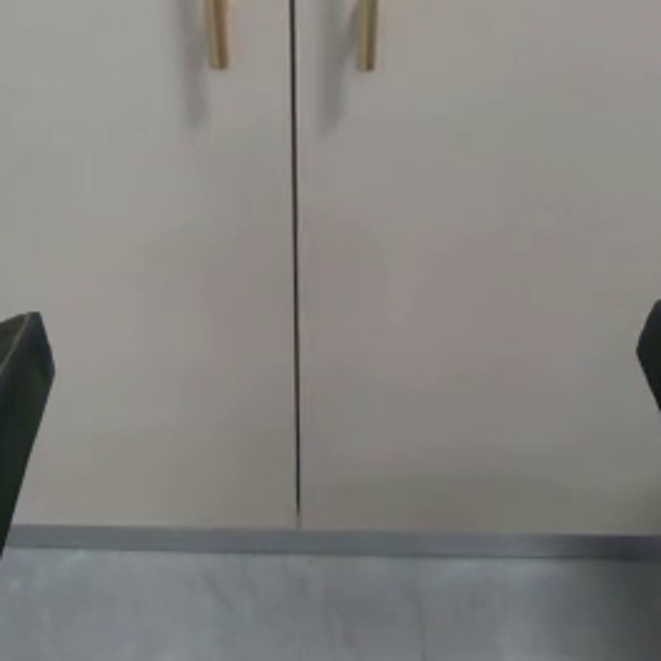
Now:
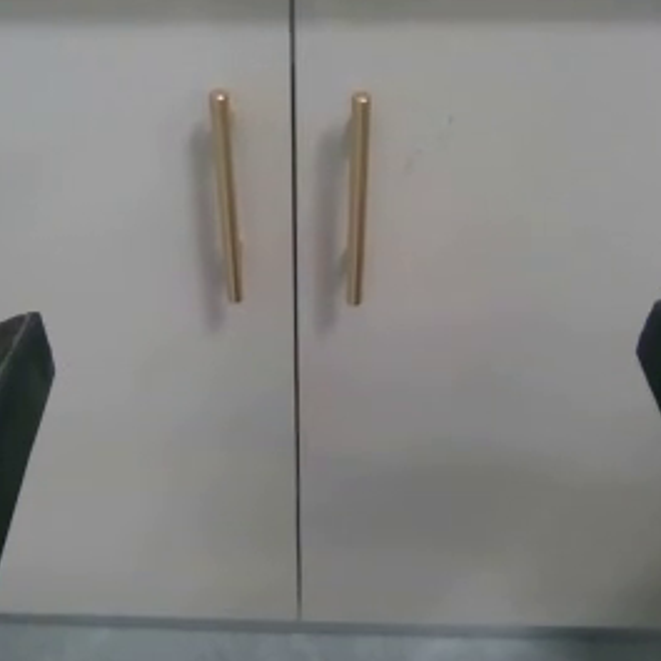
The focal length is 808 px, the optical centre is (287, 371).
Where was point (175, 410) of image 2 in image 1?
[151, 240]
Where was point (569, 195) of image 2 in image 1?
out of view
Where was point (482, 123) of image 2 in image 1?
out of view
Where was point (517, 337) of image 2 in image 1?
[559, 137]
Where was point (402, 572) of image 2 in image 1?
[417, 465]
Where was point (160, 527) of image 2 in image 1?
[137, 404]
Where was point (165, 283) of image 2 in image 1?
[136, 55]
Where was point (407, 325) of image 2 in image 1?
[428, 118]
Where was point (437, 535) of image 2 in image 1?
[458, 414]
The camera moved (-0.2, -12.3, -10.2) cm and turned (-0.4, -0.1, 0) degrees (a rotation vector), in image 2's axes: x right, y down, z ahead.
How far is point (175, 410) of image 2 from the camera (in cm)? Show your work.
Same point in image 1: (151, 240)
Lens distortion: small
With the camera's turn undone = (151, 240) rotated by (0.4, 0.1, 0) degrees = (152, 234)
Disparity in y = 234 - 410 = -176 px
Pixels from centre = 234 - 371 = -137 px
Depth = (focal length × move down - pixels from centre × move ahead) / disparity = (808 × (-12.3) - (-137) × (-10.2)) / (-176) = (-9938.4 - 1397.4) / (-176) = -11335.8 / (-176) = 64.4 cm
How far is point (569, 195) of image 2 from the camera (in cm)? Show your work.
Same point in image 1: out of view, so can't triangulate
Depth by eye ≈ 51.3 cm
